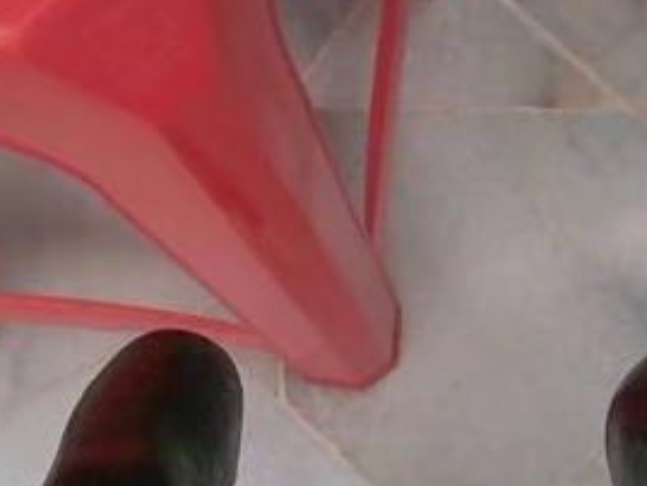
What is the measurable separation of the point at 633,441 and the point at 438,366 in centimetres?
57.2

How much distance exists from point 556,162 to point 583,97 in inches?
2.01

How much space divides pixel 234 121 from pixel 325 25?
16.85 inches

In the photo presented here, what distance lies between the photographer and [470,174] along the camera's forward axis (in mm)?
693

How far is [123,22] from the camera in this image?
0.261 meters

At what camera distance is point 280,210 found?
38.8cm

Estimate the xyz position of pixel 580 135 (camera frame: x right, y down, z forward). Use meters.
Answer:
(0.181, -0.074, 0.690)

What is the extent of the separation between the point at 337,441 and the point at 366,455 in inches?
0.87

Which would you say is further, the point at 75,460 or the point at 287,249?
the point at 287,249

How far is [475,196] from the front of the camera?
27.13 inches

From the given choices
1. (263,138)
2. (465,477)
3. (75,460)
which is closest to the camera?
(75,460)

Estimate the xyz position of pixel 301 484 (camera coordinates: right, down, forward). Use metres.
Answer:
(-0.015, 0.165, 0.653)

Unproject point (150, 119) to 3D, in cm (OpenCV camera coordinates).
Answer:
(-4.8, -3.4, 27.9)

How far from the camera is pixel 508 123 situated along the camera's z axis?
699 mm

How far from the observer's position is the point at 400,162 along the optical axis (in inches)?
27.65

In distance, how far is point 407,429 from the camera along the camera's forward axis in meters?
0.654

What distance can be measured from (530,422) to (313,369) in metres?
0.157

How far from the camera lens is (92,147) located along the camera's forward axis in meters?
0.298

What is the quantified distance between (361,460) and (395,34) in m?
0.277

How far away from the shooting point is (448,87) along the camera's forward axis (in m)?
0.711

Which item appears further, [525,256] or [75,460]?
[525,256]

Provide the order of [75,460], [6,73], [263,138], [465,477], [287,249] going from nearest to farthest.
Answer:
[75,460], [6,73], [263,138], [287,249], [465,477]

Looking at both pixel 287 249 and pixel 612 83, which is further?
pixel 612 83
